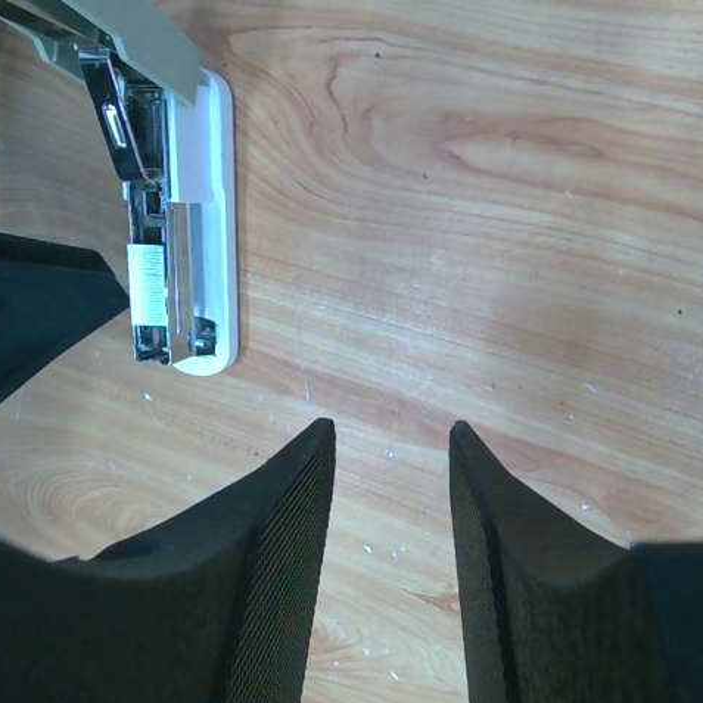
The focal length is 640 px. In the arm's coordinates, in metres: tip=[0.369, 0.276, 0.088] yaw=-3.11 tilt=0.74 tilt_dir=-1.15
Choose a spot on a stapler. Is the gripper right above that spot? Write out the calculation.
Stapler: pixel (106, 40)
Where the gripper would land: (463, 373)
Offset right in the image ≈ -0.085 m
Offset up in the image ≈ 0.096 m
Image right, in the arm's axes = (cos(yaw), sin(yaw)) = (cos(-3.11), sin(-3.11)) = (-1.000, -0.032)
Image up, in the arm's axes = (-sin(yaw), cos(yaw)) = (0.032, -1.000)
Move = offset right × image right + offset up × image up = -0.085 × (-1.000, -0.032) + 0.096 × (0.032, -1.000) = (0.088, -0.093) m
New position = tip + move = (0.369, 0.276) + (0.088, -0.093) = (0.457, 0.183) m
Length of the move = √(0.088² + (-0.093)²) = 0.128 m
Lined up (within 0.02 m)? 0.128 ≥ 0.02, so no
